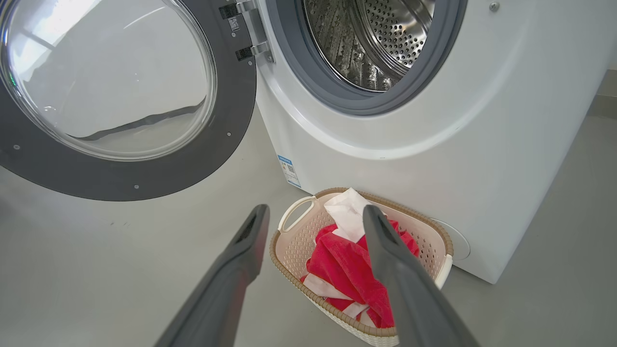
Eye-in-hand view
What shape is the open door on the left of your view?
Round
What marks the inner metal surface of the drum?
It has many small round holes in the shiny metal.
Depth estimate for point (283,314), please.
Estimated at 47.3 cm.
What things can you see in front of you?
I can see a white front-loading washing machine with its door open, a basket of red and white cloth, a grey floor and two dark gripper fingers.
